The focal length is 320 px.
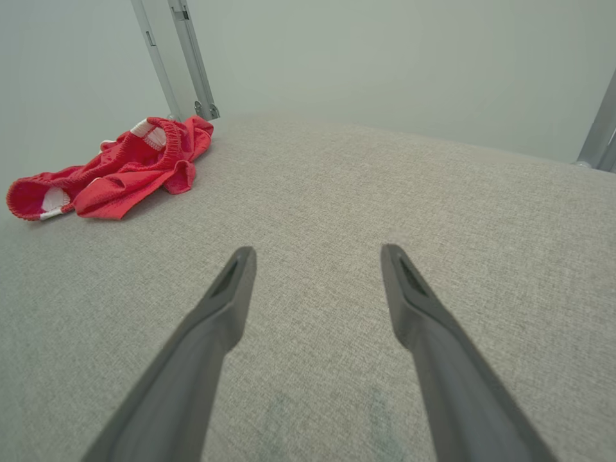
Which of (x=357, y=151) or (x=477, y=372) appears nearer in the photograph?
(x=477, y=372)

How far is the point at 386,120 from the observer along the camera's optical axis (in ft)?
2.364

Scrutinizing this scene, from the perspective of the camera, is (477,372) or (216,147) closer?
(477,372)

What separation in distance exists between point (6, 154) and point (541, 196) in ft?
3.069

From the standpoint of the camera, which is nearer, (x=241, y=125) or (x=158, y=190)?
(x=158, y=190)

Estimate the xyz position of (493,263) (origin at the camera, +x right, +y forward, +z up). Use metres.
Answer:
(0.121, 0.206, -0.021)

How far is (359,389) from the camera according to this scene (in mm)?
158

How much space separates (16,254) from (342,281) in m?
0.319

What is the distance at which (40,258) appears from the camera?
0.930 feet

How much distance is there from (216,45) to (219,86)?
11.7 centimetres

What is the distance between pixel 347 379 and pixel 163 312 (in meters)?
0.132

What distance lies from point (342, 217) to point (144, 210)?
198mm

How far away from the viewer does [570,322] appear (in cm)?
16.8

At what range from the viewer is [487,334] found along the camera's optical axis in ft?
0.555

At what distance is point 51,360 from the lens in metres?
0.205

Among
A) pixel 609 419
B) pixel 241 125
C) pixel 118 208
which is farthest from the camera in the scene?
pixel 241 125

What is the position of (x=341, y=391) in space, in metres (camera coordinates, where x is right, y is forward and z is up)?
(0.017, 0.159, -0.081)

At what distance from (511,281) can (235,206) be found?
222mm

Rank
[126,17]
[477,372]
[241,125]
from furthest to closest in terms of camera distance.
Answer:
[126,17] > [241,125] > [477,372]

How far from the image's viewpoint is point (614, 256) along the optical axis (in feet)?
0.653

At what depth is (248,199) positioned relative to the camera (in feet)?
0.985

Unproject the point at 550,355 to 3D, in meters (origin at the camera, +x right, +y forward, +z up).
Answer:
(0.122, 0.156, -0.063)

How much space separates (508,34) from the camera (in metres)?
0.507
